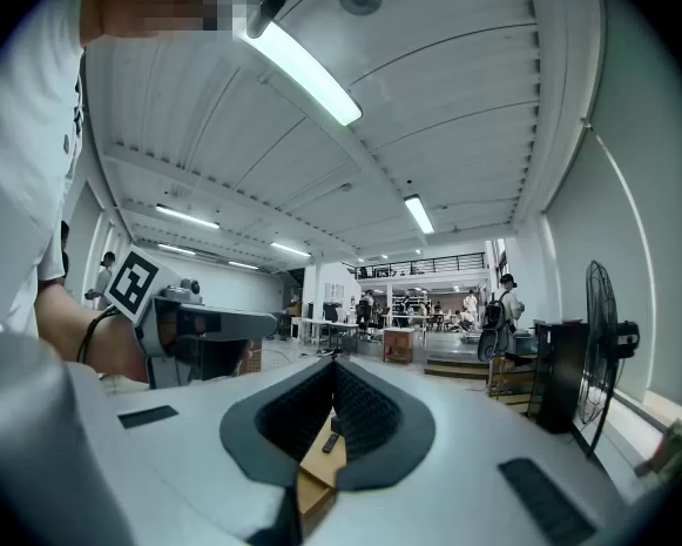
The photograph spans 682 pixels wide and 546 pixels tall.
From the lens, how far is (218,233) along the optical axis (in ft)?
12.346

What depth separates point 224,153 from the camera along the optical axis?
5.317ft

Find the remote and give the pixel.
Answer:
(329, 443)

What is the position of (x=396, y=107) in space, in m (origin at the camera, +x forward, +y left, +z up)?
(1.176, -0.502, 1.463)

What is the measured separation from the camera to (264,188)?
7.824 ft

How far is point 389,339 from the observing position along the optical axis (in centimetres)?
388.4

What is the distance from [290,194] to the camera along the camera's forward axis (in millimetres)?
2550

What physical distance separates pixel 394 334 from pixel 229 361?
410.2 centimetres

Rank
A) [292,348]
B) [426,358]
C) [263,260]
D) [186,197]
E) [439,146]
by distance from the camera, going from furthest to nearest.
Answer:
[263,260] → [292,348] → [426,358] → [186,197] → [439,146]

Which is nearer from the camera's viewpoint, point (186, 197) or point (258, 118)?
point (258, 118)

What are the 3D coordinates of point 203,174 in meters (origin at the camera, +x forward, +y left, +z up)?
(1.903, 1.943, 1.391)

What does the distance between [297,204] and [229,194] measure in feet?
3.683

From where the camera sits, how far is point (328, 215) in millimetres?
3235

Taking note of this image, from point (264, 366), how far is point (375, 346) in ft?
9.065

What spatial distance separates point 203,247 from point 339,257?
434.9 cm

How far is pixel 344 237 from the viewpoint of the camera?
4321 mm

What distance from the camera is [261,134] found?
1.449 m
